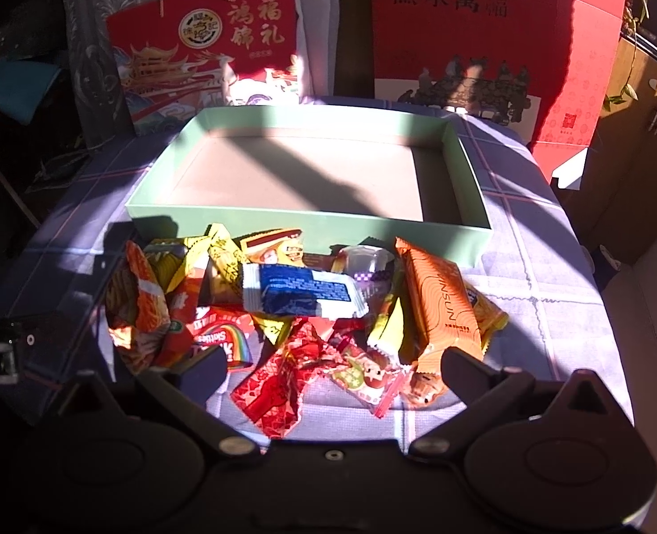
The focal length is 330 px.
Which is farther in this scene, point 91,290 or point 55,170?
point 55,170

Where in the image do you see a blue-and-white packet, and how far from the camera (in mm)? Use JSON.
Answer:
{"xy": [302, 291], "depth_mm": 254}

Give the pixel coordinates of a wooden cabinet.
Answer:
(632, 161)

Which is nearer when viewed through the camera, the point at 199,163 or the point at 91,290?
the point at 91,290

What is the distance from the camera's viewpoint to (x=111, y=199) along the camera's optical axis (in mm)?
405

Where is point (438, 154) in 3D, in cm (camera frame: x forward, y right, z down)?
(46.0, 16.5, -16.9)

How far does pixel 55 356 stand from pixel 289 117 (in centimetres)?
43.7

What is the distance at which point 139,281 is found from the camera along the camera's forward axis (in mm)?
217

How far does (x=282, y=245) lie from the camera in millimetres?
286

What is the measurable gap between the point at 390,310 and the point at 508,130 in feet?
1.761

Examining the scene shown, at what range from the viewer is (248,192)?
396 mm

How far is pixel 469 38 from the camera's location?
0.452 m

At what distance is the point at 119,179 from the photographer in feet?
1.434

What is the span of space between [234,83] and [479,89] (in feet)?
1.498

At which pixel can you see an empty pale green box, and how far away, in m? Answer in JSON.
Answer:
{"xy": [467, 237], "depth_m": 0.292}

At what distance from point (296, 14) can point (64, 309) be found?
556 mm

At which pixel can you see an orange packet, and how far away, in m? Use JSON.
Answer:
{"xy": [440, 304], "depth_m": 0.244}

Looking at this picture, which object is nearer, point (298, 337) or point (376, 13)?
point (298, 337)

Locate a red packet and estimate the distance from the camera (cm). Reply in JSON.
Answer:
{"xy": [275, 393], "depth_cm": 23.9}

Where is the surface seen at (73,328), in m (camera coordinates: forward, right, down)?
(0.272, -0.271, 0.064)

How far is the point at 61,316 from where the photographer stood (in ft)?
0.914

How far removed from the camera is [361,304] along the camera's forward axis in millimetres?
266
